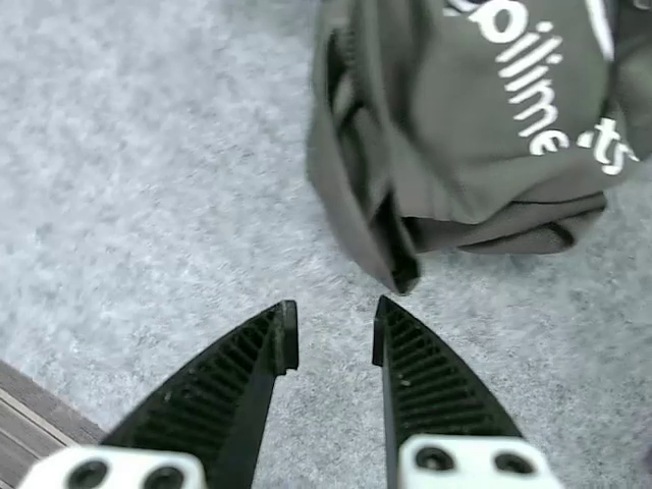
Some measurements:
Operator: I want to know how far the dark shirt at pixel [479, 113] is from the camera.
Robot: Maybe 15.4 centimeters.
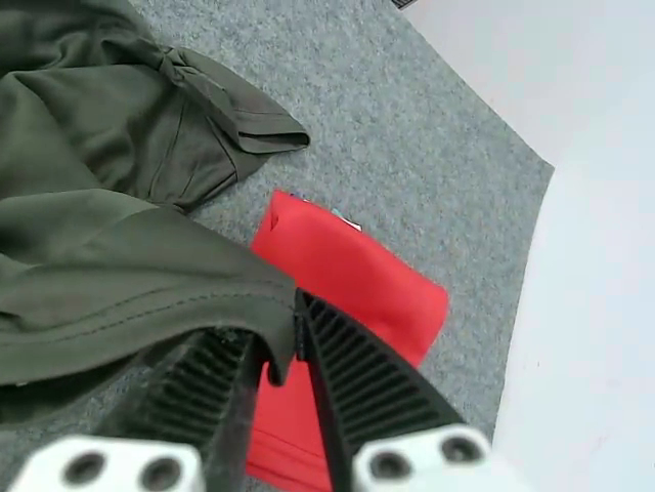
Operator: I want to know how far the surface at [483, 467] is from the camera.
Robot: Maybe 7.3 centimeters.
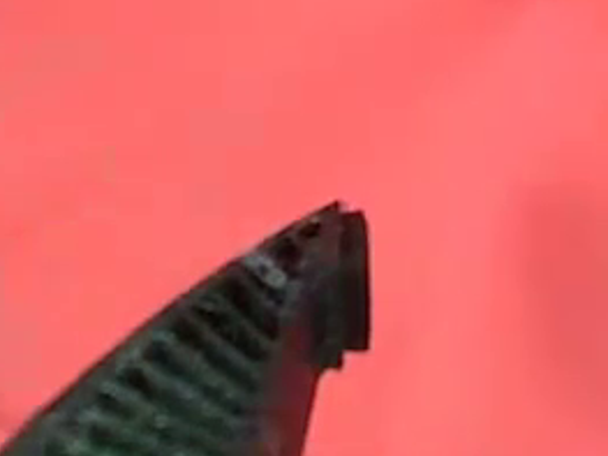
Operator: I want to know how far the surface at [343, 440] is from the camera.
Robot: Maybe 21.7 centimeters.
